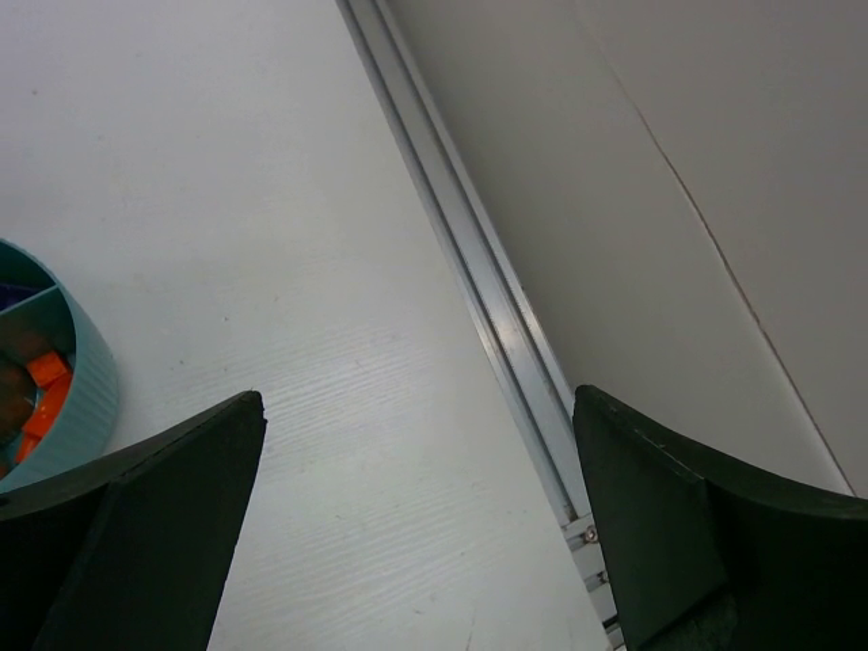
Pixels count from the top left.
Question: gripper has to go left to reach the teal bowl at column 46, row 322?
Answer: Yes.

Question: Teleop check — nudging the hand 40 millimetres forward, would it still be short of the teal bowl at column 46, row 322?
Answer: Yes.

